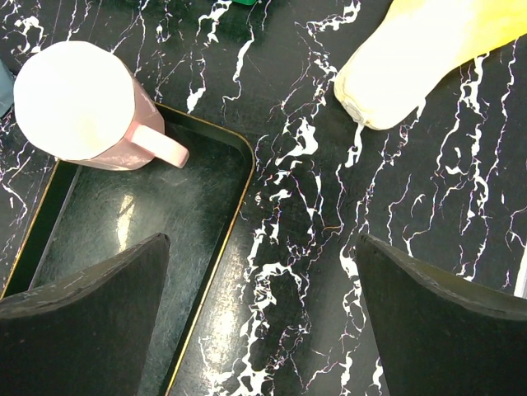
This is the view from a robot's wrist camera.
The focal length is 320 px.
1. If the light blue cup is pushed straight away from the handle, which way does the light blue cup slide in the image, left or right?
left
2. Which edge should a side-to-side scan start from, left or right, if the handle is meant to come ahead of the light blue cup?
right
